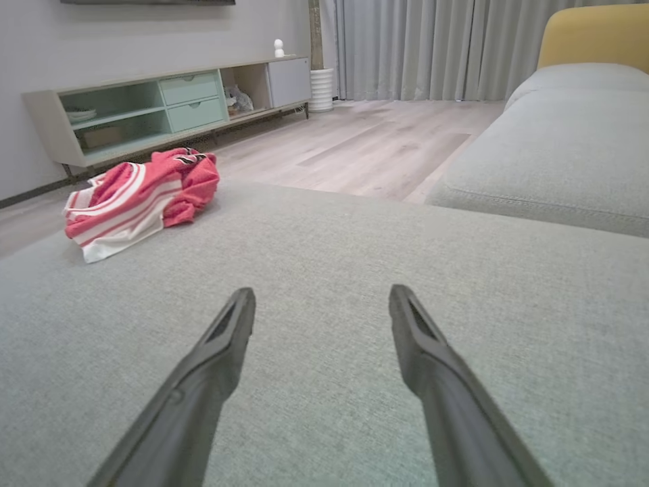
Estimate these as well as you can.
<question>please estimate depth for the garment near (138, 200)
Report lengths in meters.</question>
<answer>approximately 0.353 m</answer>
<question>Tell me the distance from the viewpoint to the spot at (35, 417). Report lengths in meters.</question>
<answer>approximately 0.186 m</answer>
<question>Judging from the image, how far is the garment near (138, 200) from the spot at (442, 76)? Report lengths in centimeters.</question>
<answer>approximately 358.8 cm</answer>
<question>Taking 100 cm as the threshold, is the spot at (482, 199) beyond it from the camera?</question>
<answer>no</answer>
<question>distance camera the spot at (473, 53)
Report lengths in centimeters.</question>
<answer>approximately 311.0 cm</answer>
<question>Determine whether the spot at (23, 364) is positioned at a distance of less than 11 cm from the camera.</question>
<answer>no</answer>
